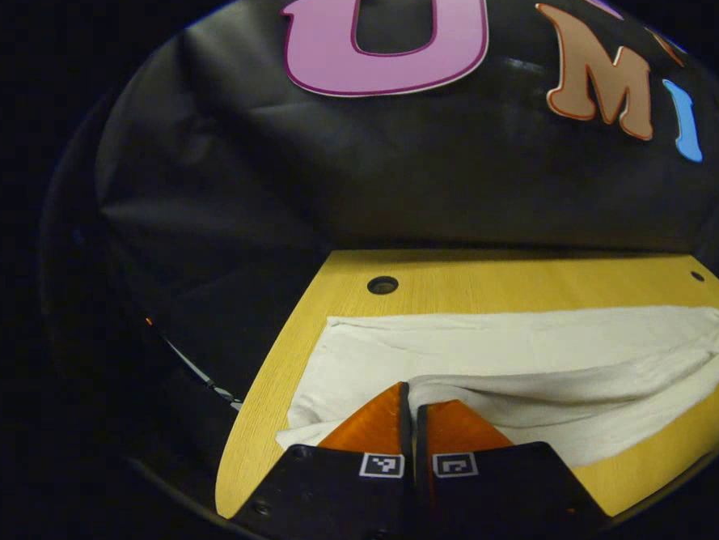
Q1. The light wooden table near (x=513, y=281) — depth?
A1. 40.0 centimeters

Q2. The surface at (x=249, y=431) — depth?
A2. 23.1 centimeters

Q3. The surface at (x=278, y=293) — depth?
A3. 57.1 centimeters

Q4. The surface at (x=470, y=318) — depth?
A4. 33.9 centimeters

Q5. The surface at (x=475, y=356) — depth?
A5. 27.5 centimeters

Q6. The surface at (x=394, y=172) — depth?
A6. 35.7 centimeters

